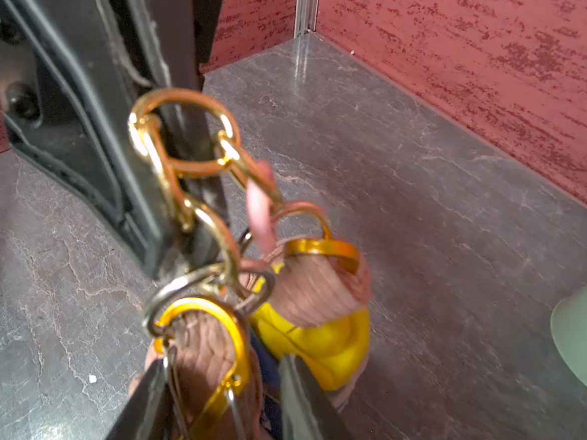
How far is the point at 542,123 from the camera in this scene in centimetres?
52.5

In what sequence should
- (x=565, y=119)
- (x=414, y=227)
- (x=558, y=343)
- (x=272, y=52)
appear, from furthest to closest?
(x=272, y=52), (x=565, y=119), (x=414, y=227), (x=558, y=343)

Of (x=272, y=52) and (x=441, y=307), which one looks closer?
(x=441, y=307)

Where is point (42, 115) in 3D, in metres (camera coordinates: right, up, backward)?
(-0.071, 0.028, -0.082)

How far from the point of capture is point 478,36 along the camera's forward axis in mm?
528

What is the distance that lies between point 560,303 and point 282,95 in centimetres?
44.2

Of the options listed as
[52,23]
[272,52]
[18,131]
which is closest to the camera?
[52,23]

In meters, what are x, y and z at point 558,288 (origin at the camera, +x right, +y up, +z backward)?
(0.271, -0.064, -0.435)

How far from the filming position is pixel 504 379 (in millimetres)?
377

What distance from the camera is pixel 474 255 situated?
0.45 meters

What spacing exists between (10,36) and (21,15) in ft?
0.06

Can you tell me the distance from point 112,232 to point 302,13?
79.9 cm

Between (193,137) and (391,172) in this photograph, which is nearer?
(193,137)

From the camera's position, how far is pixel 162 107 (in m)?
0.06

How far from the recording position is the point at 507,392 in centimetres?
37.0

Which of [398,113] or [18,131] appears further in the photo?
[398,113]

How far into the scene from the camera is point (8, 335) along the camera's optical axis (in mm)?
330

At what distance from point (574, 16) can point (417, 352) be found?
397 millimetres

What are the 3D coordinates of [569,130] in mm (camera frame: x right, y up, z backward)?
(340, 111, -506)

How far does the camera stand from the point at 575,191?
538mm

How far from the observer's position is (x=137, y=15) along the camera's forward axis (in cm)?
6.4

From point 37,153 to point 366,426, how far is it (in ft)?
1.12
